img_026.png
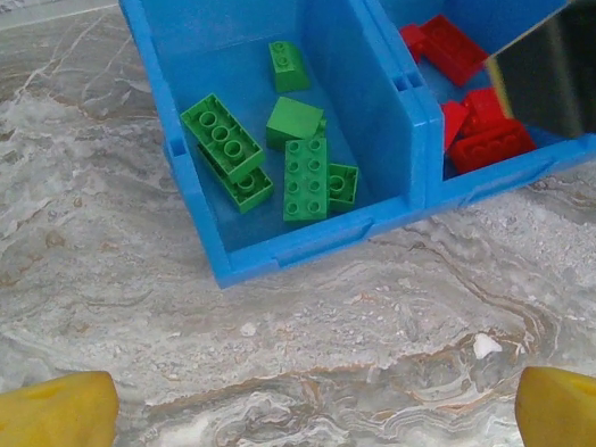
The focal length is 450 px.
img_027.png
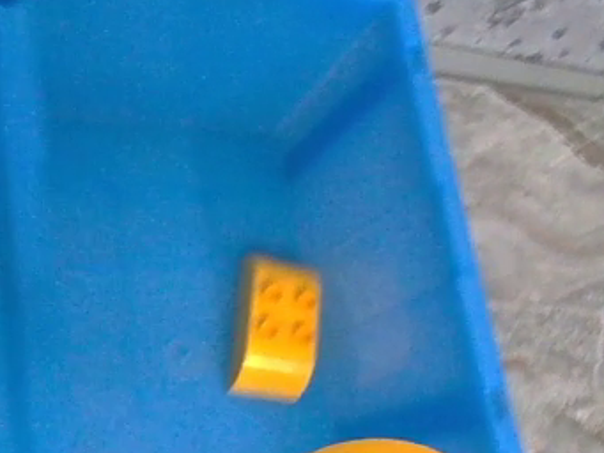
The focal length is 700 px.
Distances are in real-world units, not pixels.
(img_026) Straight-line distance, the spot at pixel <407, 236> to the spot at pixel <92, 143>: twenty-eight centimetres.
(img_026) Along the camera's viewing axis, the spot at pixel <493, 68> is twenty-three centimetres out.
